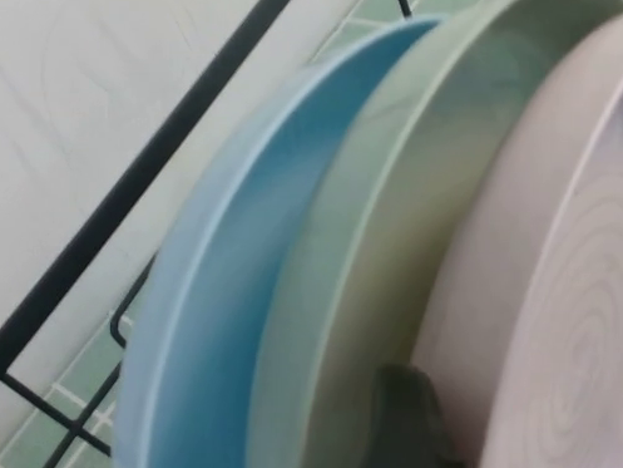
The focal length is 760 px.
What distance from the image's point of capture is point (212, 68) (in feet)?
1.009

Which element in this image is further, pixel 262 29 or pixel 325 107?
pixel 262 29

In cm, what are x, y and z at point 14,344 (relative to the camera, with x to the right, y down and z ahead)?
(-10.2, 3.8, 25.8)

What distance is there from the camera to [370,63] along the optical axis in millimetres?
179

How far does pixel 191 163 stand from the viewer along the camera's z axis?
473 mm

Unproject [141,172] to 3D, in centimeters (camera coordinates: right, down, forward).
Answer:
(-6.5, -2.3, 28.8)

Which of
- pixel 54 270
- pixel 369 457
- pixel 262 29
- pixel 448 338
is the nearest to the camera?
pixel 369 457

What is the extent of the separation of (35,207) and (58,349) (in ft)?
0.273

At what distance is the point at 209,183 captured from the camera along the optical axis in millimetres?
164

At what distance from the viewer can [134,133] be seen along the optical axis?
0.440 metres

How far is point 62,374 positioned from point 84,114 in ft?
0.483

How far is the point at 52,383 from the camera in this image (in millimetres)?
426

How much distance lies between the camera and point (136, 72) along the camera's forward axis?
1.404 ft

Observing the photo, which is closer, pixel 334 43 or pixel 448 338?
pixel 448 338

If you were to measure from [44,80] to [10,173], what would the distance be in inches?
1.97

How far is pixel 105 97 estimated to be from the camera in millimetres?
417

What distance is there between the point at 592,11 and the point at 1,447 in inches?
14.53
